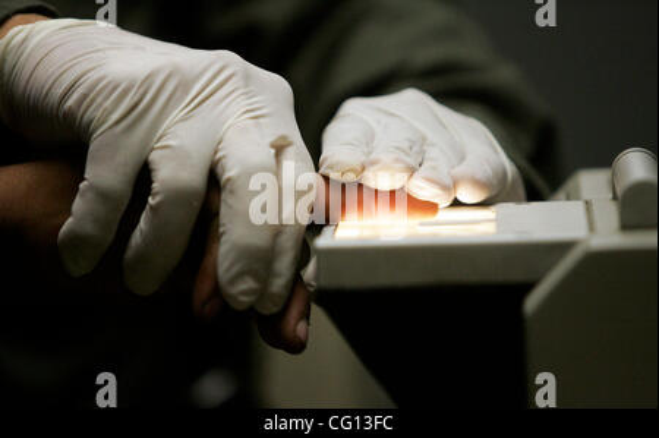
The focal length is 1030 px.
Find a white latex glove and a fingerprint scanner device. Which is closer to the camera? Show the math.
White latex glove: at (418, 151), depth ≈ 51.7 cm
Fingerprint scanner device: at (453, 245), depth ≈ 43.3 cm
Depths: 43.3 < 51.7
Closer to the camera: fingerprint scanner device
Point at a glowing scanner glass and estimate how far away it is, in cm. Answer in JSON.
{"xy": [423, 227], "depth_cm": 46.6}
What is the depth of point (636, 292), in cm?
42.1
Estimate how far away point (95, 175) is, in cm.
48.8
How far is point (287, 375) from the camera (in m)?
0.657
